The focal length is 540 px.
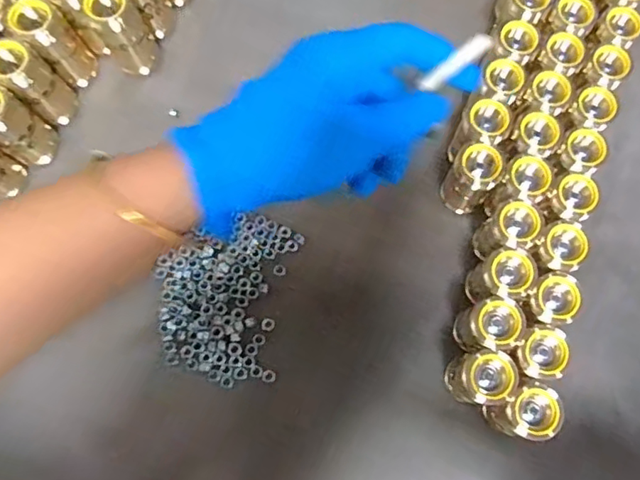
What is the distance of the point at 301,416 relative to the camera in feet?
1.19

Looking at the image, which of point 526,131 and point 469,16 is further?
point 469,16

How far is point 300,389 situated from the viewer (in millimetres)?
366

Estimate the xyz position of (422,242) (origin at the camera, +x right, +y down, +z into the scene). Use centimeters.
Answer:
(7.5, 0.2, 38.1)

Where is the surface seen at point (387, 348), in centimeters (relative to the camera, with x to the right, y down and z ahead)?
(4.8, 7.7, 37.6)

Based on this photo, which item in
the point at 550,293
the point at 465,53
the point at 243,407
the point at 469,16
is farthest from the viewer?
the point at 469,16

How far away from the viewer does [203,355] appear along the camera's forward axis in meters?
0.36

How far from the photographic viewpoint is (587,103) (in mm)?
340

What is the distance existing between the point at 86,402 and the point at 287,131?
0.700ft

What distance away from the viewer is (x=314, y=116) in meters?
0.25

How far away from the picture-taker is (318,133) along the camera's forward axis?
0.25 meters

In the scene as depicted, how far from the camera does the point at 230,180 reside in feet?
0.80

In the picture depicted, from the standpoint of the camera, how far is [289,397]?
14.30 inches

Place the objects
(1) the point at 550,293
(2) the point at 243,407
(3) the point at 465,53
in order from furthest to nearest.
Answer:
(2) the point at 243,407
(1) the point at 550,293
(3) the point at 465,53

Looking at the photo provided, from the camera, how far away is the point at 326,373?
1.215ft

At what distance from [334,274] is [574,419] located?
7.50 inches

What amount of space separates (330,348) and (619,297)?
0.680 ft

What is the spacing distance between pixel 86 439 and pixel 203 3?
0.32 metres

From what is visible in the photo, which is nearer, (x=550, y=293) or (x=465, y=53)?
(x=465, y=53)

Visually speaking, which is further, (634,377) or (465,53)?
(634,377)

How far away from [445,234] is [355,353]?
0.11 m

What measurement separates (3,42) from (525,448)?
430 millimetres

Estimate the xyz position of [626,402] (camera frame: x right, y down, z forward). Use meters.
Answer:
(0.208, 0.111, 0.340)
